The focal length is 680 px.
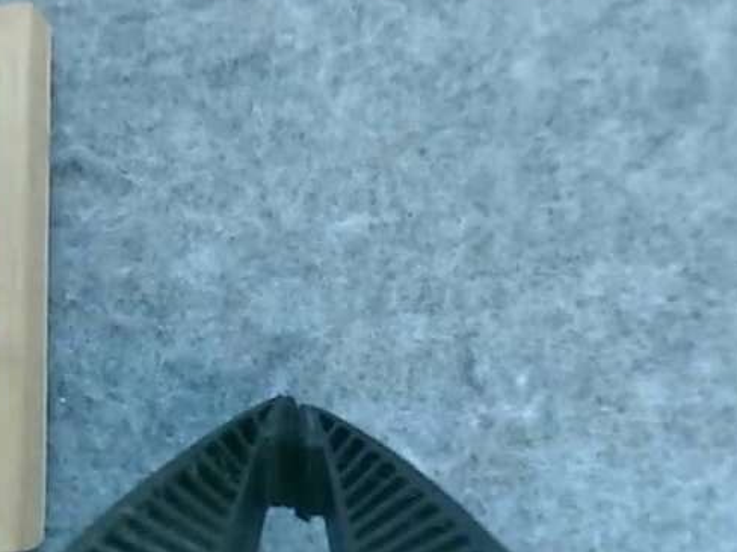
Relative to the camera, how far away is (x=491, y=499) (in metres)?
0.134

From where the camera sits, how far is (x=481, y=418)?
5.40 inches

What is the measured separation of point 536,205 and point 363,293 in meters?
0.041

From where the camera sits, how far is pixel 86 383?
144 millimetres

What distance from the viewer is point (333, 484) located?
10.1 centimetres

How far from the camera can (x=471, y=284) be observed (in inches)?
5.62

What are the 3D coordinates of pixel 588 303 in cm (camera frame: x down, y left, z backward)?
(0.6, -4.5, -14.1)

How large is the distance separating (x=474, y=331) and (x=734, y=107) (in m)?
0.071

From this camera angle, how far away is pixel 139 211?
0.495 feet

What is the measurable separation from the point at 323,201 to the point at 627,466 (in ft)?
0.267

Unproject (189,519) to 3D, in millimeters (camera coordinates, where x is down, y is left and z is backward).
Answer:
(34, 25, -92)

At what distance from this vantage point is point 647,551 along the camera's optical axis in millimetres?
130

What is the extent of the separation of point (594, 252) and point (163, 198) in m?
0.093

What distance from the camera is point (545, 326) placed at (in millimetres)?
140

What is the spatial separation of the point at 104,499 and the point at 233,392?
0.034 m

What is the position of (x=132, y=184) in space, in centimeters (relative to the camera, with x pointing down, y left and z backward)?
(-2.1, 5.3, -15.2)

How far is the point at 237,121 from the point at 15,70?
5.1 centimetres

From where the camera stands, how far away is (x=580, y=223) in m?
0.144
